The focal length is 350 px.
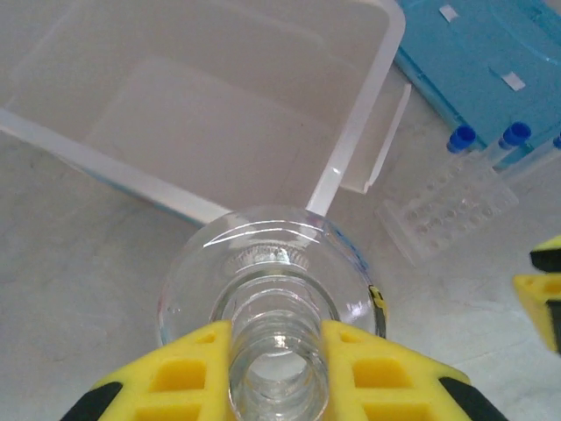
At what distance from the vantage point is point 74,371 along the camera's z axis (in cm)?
34.0

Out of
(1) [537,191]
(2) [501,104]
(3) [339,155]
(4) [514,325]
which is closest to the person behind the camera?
(3) [339,155]

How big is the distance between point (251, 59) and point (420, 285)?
0.318 m

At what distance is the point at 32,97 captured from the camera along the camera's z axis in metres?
0.334

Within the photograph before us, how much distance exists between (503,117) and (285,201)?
0.306 metres

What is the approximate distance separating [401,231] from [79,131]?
38.9 centimetres

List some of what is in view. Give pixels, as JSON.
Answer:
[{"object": "round glass flask", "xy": [273, 281]}, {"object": "clear rack", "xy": [447, 215]}]

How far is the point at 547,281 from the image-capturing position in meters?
0.177

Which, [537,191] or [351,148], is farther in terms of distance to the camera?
[537,191]

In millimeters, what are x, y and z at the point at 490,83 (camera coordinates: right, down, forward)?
(289, -172, 458)

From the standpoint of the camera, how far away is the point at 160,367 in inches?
2.67

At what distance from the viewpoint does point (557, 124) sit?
439mm

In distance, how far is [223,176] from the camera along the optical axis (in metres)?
0.410

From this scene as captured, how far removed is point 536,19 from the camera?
49.6cm

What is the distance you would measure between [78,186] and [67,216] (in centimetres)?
3.8

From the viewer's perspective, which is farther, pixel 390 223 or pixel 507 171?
pixel 507 171

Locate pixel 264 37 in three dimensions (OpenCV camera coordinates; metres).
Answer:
(-0.012, -0.182, 0.358)

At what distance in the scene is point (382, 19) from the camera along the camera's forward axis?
28.0 centimetres
